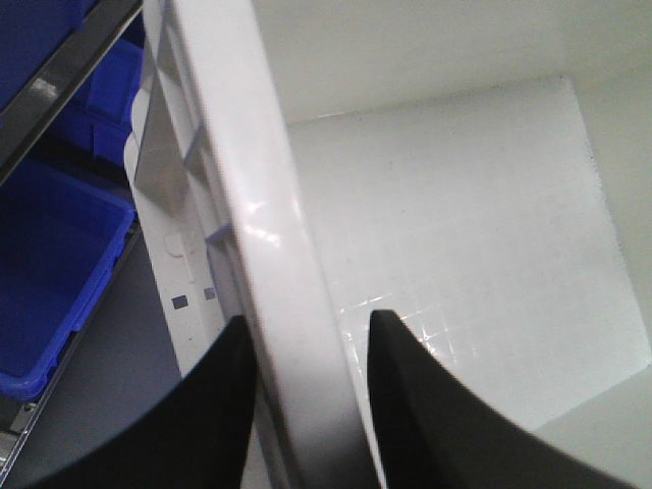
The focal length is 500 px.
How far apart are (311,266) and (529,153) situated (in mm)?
361

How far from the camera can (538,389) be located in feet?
1.20

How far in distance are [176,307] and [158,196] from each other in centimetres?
5.6

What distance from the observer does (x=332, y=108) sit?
335mm

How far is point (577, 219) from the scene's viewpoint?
1.364 feet

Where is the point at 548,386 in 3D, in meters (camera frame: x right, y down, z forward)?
(0.172, 0.120, 0.369)

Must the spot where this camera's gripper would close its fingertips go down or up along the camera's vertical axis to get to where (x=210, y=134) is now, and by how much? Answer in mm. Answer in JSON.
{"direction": "up", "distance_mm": 47}

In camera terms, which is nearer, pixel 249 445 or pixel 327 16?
pixel 249 445

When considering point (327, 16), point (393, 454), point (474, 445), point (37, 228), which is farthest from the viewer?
point (37, 228)

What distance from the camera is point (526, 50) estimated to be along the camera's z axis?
345mm

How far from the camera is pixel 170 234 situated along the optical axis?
0.833 ft

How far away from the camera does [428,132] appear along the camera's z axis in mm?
378

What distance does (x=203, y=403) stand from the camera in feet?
0.26

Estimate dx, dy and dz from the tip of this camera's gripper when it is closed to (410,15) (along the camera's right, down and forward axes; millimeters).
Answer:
(46, -128, 121)

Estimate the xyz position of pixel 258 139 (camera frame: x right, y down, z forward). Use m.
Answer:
(-0.011, -0.016, 0.098)

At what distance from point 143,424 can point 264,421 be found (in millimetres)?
35

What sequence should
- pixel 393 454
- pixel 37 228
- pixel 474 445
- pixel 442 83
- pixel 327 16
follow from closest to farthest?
pixel 474 445 < pixel 393 454 < pixel 327 16 < pixel 442 83 < pixel 37 228

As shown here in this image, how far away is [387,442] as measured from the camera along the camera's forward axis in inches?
3.77

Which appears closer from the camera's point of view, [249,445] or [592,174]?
[249,445]

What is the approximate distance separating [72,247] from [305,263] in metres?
0.95

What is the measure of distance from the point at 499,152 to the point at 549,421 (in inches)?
7.89

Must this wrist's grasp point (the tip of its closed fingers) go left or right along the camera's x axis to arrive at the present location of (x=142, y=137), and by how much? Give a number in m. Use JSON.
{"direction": "left", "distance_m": 0.072}

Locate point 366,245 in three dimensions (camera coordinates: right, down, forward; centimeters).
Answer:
(3.7, 1.6, 34.6)

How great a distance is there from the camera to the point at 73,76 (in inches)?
19.51

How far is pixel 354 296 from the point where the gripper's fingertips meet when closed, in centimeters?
22.1

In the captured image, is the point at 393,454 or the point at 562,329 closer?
the point at 393,454

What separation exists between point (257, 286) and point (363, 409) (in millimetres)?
242
